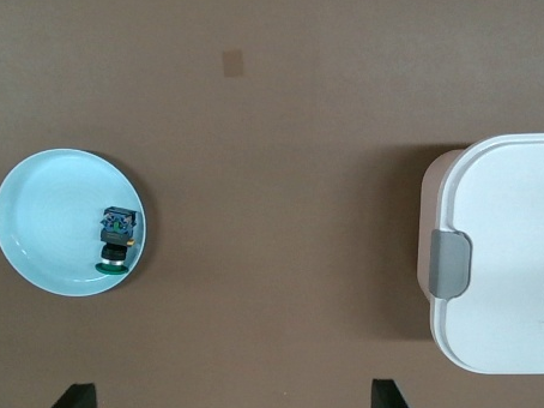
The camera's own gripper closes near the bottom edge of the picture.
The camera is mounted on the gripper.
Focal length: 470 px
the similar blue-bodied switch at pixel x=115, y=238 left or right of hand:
left
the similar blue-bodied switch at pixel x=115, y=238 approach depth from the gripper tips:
39 cm
